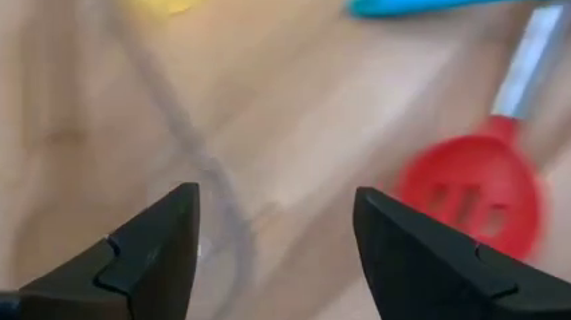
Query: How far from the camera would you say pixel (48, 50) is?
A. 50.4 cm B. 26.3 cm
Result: B.
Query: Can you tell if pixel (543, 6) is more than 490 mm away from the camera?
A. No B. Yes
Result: A.
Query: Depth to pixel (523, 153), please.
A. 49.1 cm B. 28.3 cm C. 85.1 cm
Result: B.
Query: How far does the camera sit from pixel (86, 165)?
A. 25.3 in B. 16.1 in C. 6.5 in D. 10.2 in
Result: D.
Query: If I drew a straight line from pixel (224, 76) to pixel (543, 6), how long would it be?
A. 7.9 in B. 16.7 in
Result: A.
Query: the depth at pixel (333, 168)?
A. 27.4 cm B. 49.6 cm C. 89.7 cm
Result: A.
